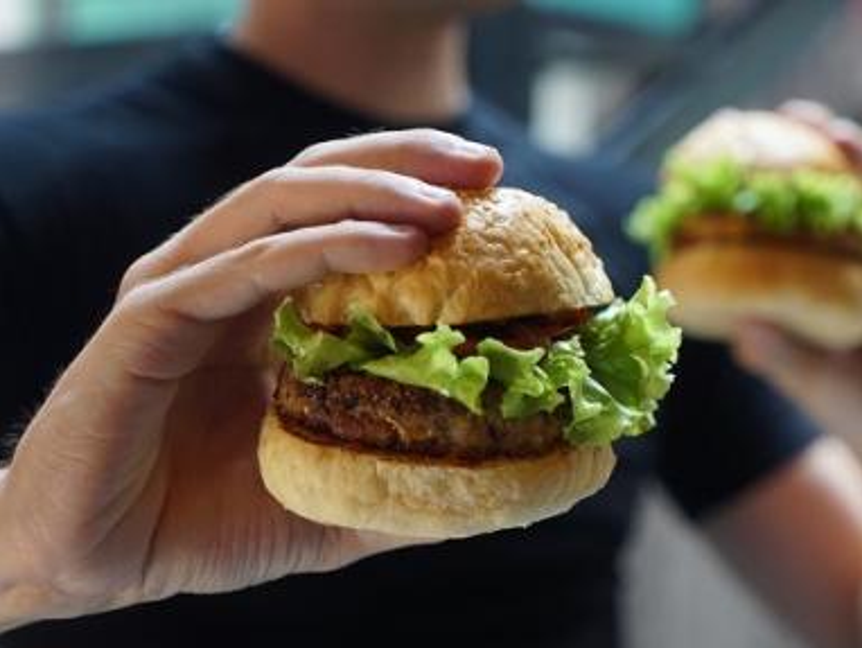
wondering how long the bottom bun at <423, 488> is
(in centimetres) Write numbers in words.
Nine centimetres

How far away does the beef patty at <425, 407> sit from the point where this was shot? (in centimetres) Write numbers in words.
Sixty-three centimetres

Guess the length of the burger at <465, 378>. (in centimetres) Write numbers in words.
Twelve centimetres

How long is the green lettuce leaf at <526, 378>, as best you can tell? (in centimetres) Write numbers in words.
Eleven centimetres

